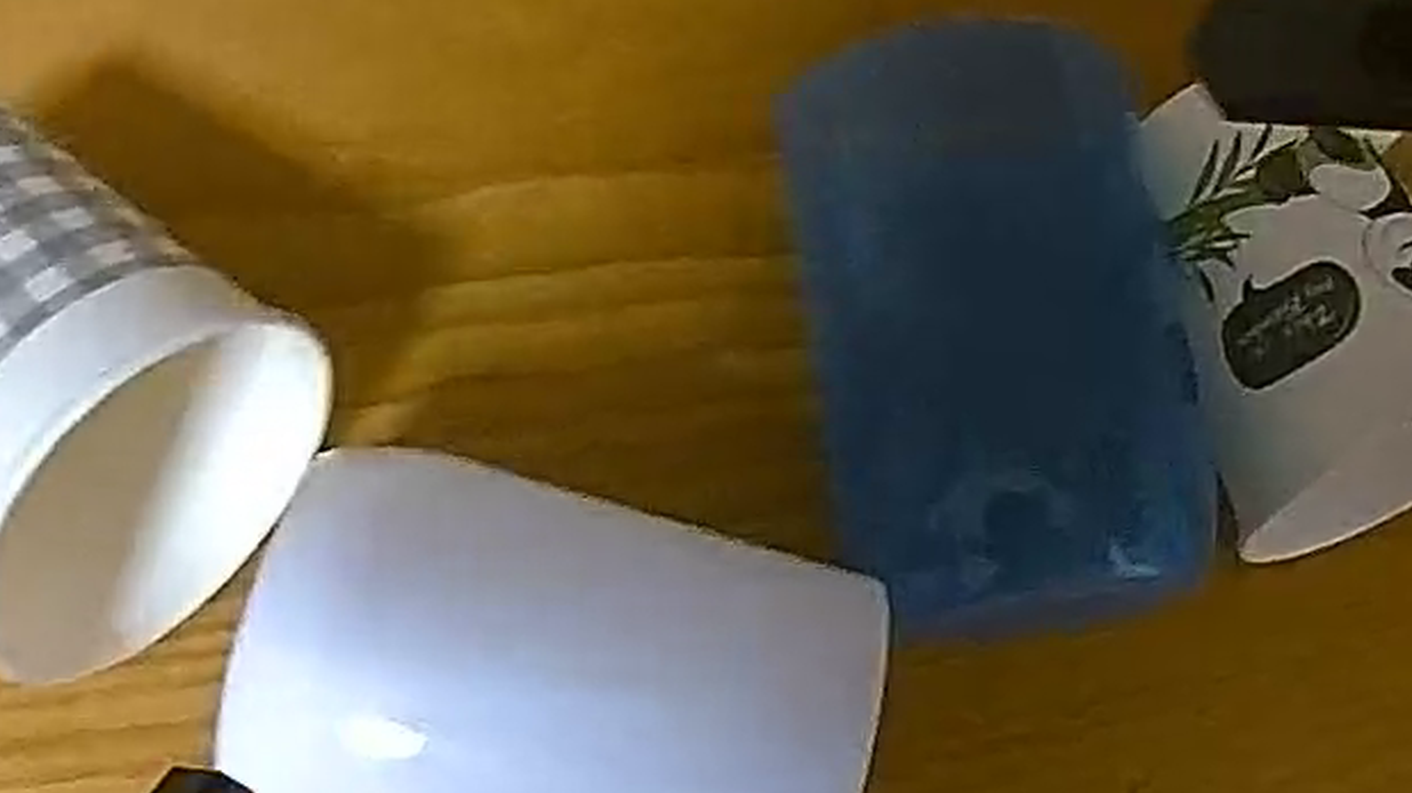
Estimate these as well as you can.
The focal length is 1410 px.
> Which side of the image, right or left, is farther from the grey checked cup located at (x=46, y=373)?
right
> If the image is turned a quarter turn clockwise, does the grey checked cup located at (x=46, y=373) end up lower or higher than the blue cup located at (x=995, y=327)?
higher
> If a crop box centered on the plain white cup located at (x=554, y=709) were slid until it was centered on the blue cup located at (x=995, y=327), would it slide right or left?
right
